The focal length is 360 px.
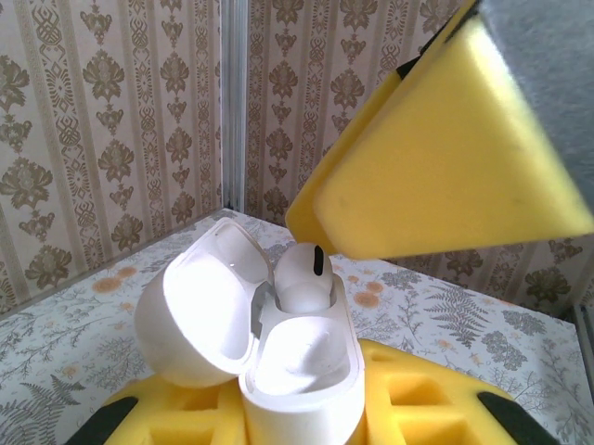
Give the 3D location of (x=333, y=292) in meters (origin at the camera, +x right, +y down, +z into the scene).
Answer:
(0.008, 0.017, 0.089)

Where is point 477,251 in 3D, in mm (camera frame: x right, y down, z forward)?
(329, 53, 667)

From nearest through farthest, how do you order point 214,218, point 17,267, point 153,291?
point 153,291 < point 17,267 < point 214,218

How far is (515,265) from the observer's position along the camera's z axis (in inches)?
25.26

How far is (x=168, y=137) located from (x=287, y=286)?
0.681 meters

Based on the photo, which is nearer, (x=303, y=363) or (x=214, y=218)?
(x=303, y=363)

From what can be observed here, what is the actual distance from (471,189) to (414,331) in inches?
20.48

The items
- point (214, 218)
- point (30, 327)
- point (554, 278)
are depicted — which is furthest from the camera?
point (214, 218)

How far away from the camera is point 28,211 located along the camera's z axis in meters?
0.508

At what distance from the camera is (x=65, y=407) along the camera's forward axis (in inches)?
14.82

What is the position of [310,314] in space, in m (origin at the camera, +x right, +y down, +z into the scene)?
(0.002, 0.019, 0.076)

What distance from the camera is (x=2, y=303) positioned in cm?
51.0

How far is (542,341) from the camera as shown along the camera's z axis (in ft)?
1.734

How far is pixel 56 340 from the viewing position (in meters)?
0.455

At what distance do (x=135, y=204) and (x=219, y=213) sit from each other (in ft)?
0.651

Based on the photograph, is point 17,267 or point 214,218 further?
point 214,218

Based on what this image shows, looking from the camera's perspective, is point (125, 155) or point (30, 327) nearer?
point (30, 327)

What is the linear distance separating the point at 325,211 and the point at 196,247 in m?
0.027

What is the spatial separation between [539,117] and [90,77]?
0.626 m

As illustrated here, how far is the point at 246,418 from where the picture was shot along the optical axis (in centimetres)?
5.7

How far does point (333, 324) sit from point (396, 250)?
0.070ft

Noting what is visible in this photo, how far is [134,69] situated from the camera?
588 millimetres

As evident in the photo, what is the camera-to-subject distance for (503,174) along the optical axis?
0.051m
